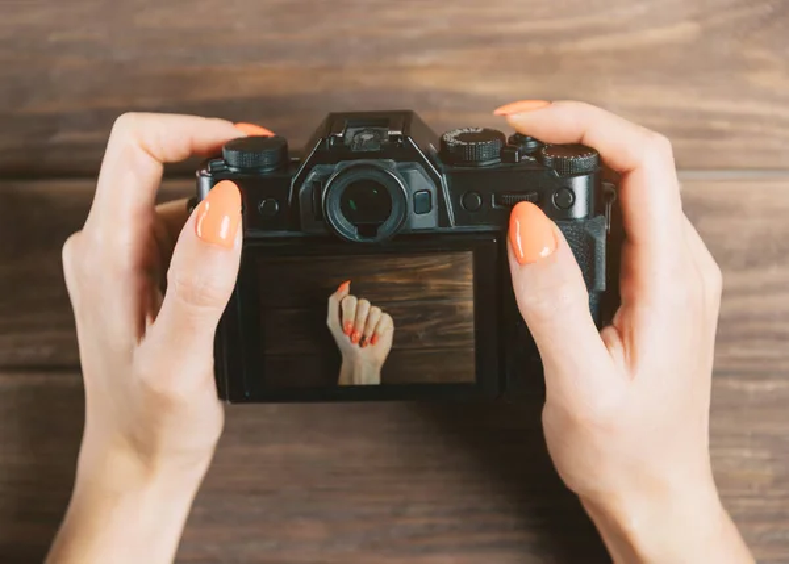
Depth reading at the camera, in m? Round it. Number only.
0.38
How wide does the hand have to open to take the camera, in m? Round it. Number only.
0.11
